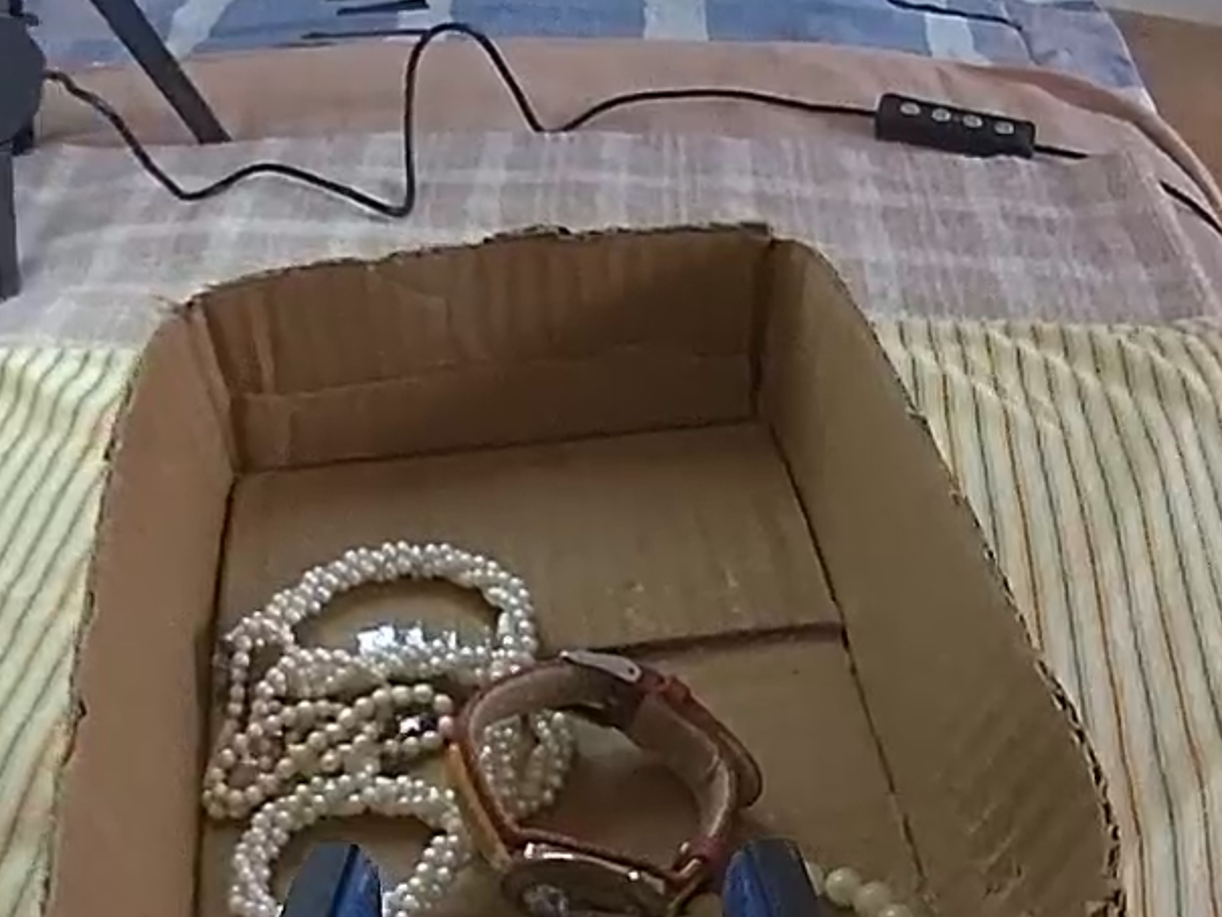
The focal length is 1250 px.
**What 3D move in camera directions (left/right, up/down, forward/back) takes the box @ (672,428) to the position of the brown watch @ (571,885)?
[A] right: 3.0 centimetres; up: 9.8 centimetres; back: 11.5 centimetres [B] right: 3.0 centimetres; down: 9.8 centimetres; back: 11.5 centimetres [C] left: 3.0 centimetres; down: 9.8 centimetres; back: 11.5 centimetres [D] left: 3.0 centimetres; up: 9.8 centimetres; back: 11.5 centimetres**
[C] left: 3.0 centimetres; down: 9.8 centimetres; back: 11.5 centimetres

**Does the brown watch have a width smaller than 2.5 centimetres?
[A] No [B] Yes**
[A] No

